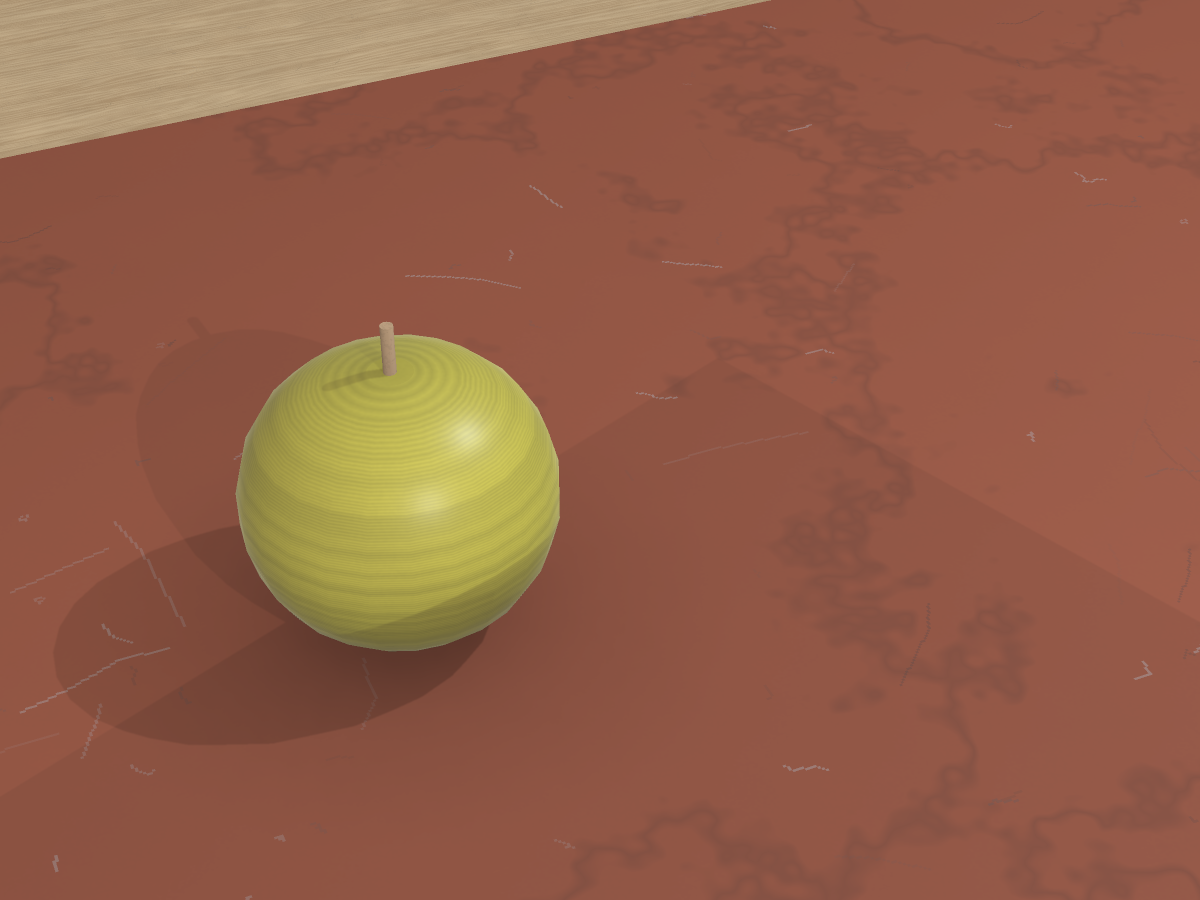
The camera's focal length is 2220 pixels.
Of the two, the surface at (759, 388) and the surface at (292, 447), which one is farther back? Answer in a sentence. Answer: I think the surface at (759, 388).
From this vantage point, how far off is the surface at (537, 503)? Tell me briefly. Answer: Looks like 405 mm.
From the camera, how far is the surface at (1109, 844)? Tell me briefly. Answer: Somewhere near 385 mm.
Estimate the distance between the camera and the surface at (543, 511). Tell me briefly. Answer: Estimated at 407 mm.
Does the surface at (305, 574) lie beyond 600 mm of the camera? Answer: Nope
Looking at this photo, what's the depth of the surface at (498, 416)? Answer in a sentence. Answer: I'd estimate 401 mm.
